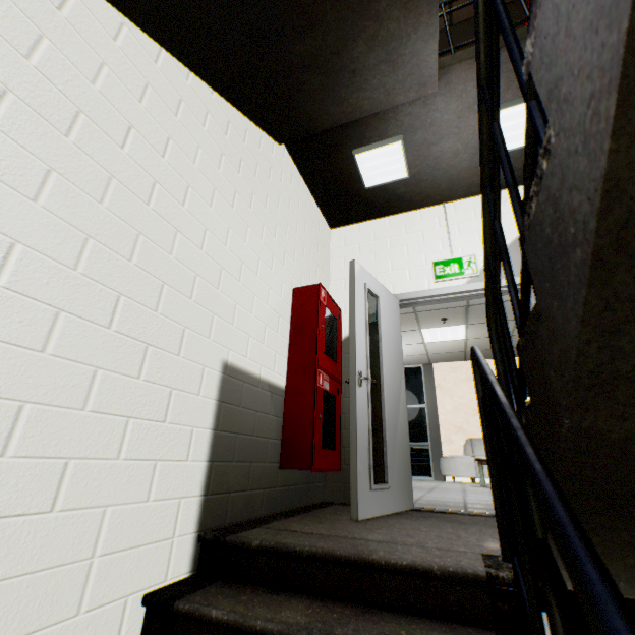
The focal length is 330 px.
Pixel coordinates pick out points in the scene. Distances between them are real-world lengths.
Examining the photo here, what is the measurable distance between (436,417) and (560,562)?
9216 mm

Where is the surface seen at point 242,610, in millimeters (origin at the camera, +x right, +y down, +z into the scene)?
(-289, 1129, 1253)

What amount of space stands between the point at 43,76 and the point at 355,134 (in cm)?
262

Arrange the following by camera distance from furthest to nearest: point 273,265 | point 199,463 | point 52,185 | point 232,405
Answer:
point 273,265
point 232,405
point 199,463
point 52,185

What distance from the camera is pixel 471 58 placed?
2.62m

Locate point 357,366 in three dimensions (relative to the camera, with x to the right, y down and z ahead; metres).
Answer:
(0.32, 0.40, 2.62)

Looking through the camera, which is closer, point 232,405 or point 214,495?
point 214,495

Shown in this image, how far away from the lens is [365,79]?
245 cm

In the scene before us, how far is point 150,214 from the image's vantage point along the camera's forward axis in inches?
64.9

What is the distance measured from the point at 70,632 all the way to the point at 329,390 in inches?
82.4

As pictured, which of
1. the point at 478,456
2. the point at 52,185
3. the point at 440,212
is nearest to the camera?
the point at 52,185

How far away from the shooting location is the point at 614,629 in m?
0.35

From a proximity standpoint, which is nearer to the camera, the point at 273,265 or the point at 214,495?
the point at 214,495

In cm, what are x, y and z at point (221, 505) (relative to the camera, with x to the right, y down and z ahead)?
(-55, 108, 187)

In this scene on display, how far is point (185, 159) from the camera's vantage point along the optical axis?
1947 mm

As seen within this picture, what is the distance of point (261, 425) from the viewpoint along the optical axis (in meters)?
2.35

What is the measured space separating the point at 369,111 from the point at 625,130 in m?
3.02

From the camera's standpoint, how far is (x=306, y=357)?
280cm

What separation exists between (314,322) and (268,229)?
0.90 m

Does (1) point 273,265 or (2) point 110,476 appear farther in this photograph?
(1) point 273,265

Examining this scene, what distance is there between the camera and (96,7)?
4.94 feet

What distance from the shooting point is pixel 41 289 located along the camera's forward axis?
3.79 ft

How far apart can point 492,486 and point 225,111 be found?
2.89m
